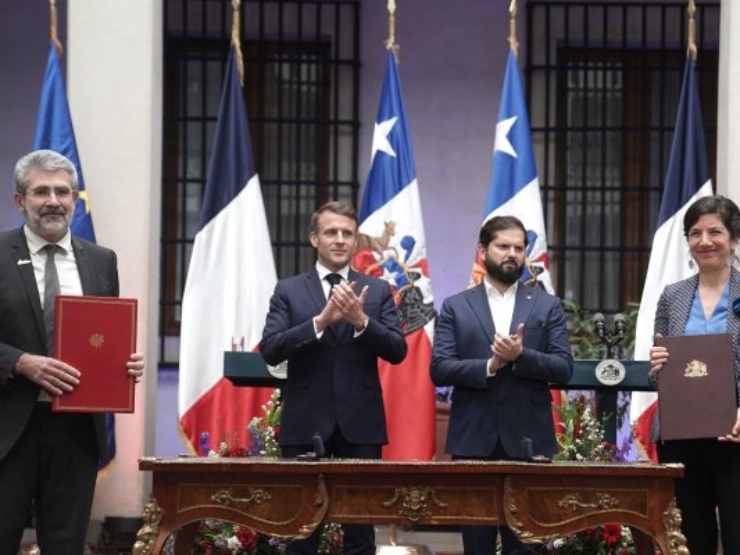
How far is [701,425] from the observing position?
26.0 feet

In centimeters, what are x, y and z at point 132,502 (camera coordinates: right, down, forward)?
(-127, 120, 1185)

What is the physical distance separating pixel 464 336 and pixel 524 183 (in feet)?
12.2

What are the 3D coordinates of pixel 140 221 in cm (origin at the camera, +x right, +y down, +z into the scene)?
(-123, -30, 1193)

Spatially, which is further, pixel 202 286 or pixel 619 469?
pixel 202 286

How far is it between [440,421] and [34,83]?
3.77 metres

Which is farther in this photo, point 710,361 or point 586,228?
point 586,228

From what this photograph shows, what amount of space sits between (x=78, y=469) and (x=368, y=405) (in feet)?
5.98

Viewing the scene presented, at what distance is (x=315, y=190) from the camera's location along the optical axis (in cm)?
1517

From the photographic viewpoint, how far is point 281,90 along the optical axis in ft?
50.0

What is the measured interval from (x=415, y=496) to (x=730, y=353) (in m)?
1.25

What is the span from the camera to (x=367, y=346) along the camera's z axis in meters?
9.03

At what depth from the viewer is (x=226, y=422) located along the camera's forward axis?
12.4m

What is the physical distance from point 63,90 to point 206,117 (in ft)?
9.89

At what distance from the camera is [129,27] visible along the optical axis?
12047 millimetres

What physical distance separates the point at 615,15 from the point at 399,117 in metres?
2.80

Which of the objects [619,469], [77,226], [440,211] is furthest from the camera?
[440,211]

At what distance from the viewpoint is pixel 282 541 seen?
33.9ft

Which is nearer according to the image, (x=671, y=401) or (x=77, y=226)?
(x=671, y=401)

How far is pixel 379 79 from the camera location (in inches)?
596

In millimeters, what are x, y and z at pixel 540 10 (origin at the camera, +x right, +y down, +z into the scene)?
(1165, -1823, 15156)

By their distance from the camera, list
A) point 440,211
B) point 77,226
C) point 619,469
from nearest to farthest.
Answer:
point 619,469, point 77,226, point 440,211

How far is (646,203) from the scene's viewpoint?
598 inches
